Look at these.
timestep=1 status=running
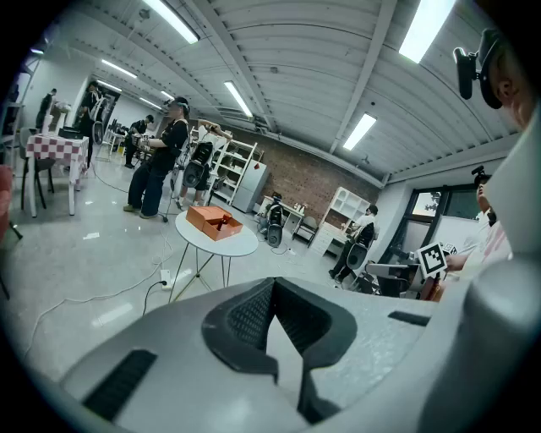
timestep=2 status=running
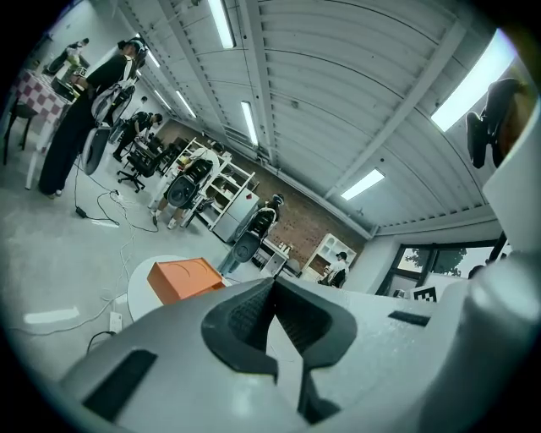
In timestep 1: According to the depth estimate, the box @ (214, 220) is 69 centimetres from the camera.
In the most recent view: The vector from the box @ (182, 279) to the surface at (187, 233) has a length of 235 centimetres.
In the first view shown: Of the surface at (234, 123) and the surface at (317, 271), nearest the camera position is the surface at (317, 271).
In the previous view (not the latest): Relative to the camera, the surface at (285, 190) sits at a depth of 403 centimetres.
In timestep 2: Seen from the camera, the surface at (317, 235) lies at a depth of 372 centimetres.
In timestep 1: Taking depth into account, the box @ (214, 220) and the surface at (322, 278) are 227 centimetres apart.
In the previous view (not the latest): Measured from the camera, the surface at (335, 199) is 351 centimetres away.
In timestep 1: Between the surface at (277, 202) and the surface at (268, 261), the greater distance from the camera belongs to the surface at (277, 202).
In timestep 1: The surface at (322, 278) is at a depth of 218 centimetres.
